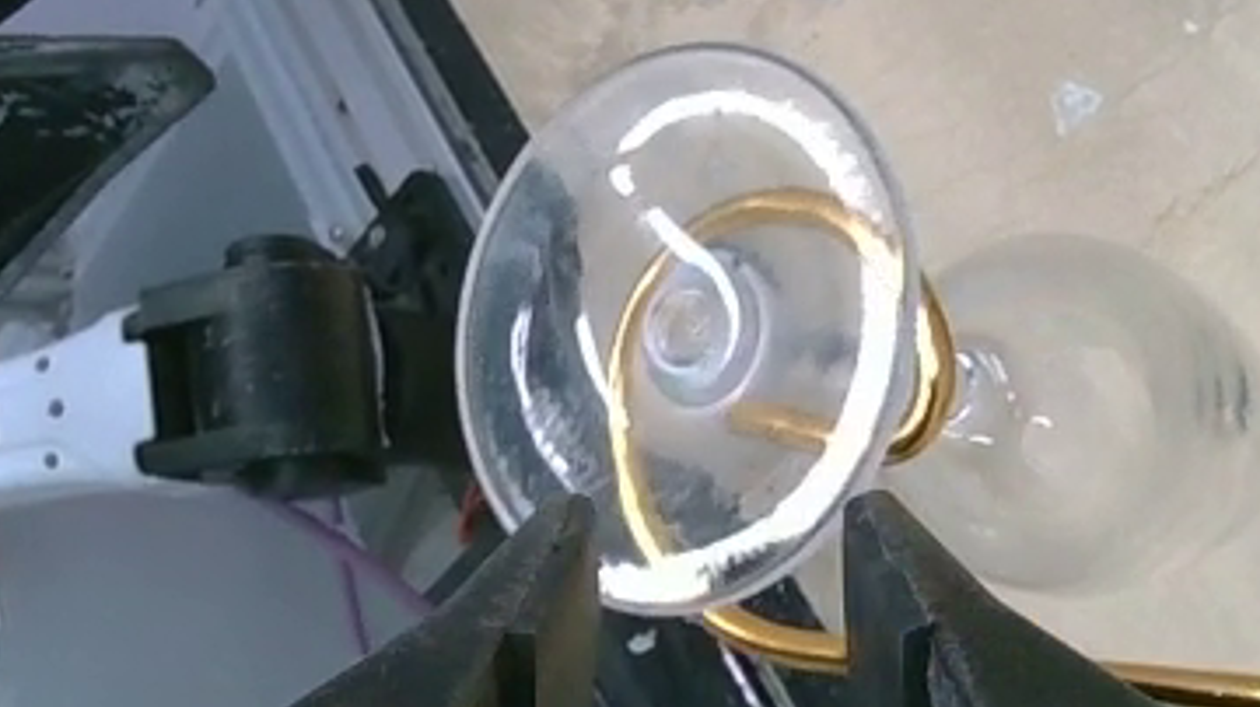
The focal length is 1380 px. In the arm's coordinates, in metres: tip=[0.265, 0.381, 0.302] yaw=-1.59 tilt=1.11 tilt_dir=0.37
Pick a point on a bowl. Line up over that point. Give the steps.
Bowl: pixel (1090, 418)
Going straight down, the gripper lands at: (759, 509)
Offset right in the image ~ -0.073 m (measured parallel to the ground, though from here the point appears right of the landing spot)
Offset up in the image ~ 0.021 m
Image right, in the arm's axes = (cos(yaw), sin(yaw)) = (cos(-1.59), sin(-1.59)) = (-0.019, -1.000)
Image up, in the arm's axes = (-sin(yaw), cos(yaw)) = (1.000, -0.019)
Move = offset right * image right + offset up * image up = -0.073 * (-0.019, -1.000) + 0.021 * (1.000, -0.019) = (0.022, 0.073) m
Goal = tip + move = (0.265, 0.381) + (0.022, 0.073) = (0.287, 0.454) m
Distance to move = sqrt(0.022**2 + 0.073**2) = 0.076 m
Lined up already (within 0.02 m)? 0.076 >= 0.02, so no
